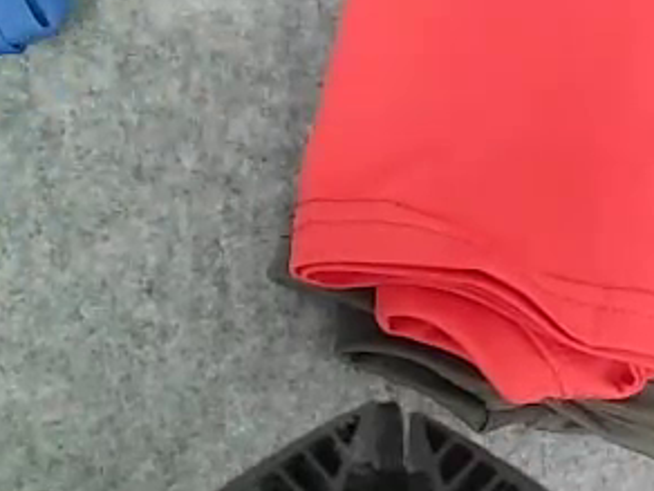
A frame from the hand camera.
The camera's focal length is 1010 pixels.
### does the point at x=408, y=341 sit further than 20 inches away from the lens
no

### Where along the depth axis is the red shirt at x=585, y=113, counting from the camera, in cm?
28.1 centimetres

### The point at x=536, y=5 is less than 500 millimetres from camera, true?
yes

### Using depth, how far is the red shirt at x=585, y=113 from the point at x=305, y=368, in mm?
111 millimetres

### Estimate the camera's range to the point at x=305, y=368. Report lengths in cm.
30.2 centimetres

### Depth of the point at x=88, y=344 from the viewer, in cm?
28.9 centimetres

